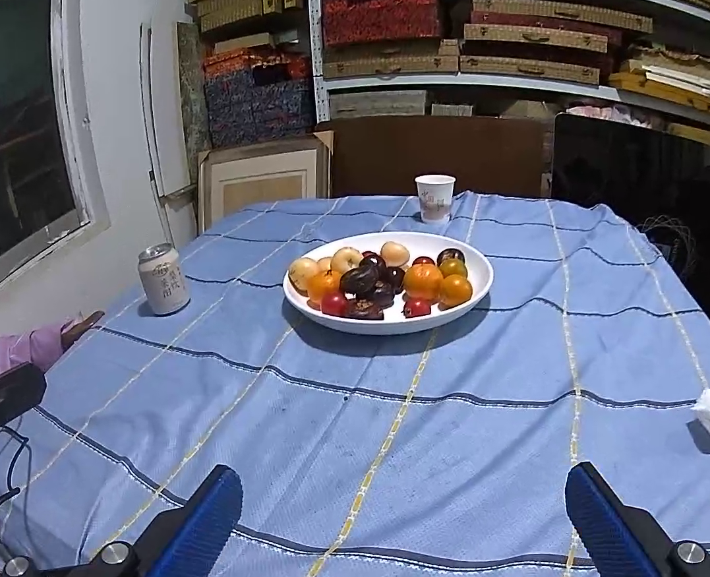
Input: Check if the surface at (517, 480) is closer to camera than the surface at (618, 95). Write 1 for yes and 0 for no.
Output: 1
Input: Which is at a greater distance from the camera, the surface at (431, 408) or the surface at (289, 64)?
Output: The surface at (289, 64)
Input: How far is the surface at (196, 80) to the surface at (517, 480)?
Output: 205.5 centimetres
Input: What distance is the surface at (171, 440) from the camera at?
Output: 32.7 centimetres
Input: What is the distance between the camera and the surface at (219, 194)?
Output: 176.0 centimetres
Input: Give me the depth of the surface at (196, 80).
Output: 168.7 centimetres
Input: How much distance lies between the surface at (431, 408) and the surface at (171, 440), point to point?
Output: 24.0 centimetres
